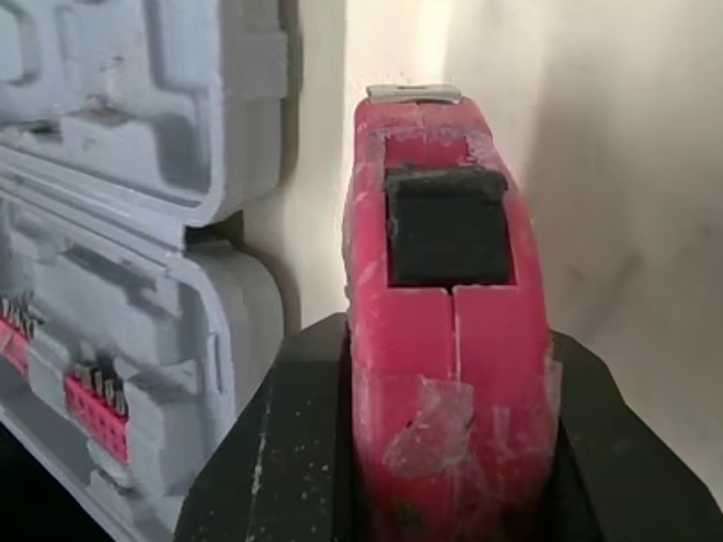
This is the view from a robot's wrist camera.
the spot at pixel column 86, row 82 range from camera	20.3 cm
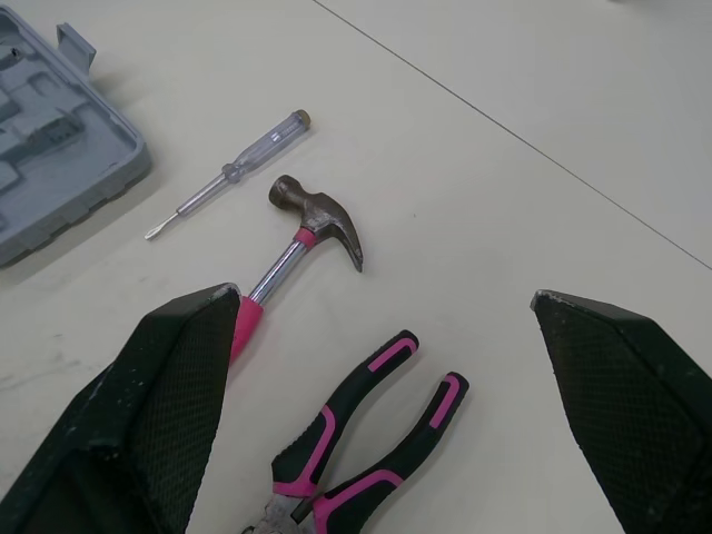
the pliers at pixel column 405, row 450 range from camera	20.4 cm
